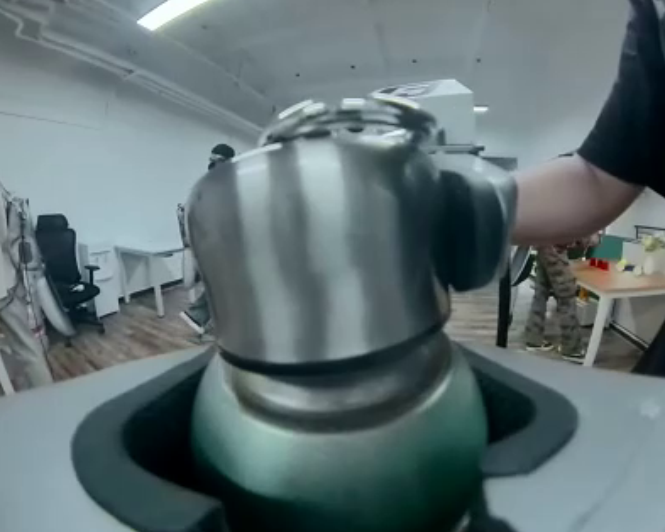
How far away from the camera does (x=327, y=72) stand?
3.894 m

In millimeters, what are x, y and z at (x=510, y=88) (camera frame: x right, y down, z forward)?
(3504, -3352, 3584)

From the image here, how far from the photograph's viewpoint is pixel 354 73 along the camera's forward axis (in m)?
3.929

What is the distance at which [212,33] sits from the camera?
8.351 feet

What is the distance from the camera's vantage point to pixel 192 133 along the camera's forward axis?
351.8cm

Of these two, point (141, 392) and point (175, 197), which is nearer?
point (141, 392)

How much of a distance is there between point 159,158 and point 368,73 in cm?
390.4

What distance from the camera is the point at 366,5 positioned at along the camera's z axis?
214.8 cm

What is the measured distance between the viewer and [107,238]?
8.464 feet

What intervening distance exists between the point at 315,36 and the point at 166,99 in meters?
2.421

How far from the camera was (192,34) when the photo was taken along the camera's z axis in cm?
250.3

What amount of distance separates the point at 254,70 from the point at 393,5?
2.797m

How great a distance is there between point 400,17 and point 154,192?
13.721ft

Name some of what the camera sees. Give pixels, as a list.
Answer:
- green cup [337,421]

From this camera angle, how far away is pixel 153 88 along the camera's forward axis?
2395 mm

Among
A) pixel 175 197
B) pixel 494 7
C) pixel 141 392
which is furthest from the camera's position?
pixel 175 197

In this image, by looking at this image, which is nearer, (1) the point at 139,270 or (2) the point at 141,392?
(2) the point at 141,392

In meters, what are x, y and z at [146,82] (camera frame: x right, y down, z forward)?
(-2.306, -2.127, 2.197)
